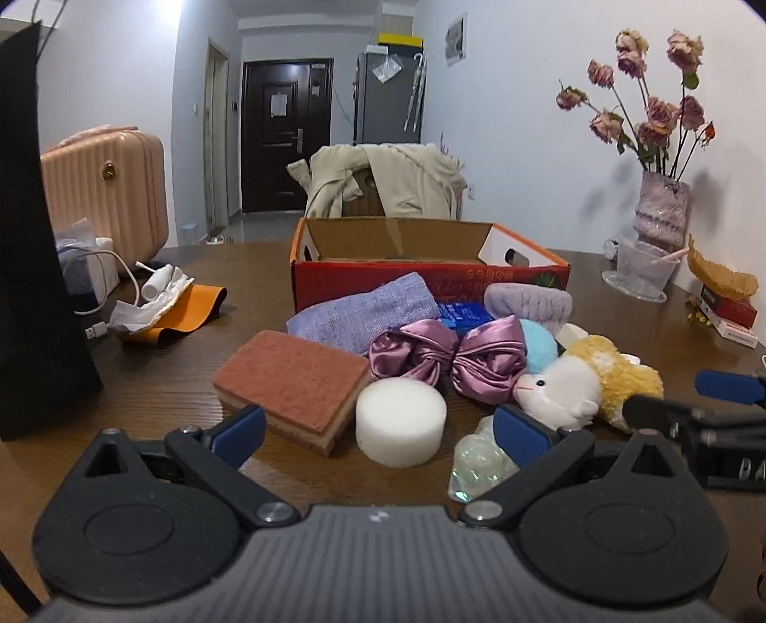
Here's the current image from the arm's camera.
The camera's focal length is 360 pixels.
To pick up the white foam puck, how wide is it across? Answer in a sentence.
I'd estimate 5.6 cm.

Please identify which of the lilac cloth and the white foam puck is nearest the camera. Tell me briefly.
the white foam puck

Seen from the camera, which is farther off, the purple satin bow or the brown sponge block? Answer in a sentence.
That would be the purple satin bow.

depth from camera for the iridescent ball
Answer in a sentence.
I'd say 17.7 cm.

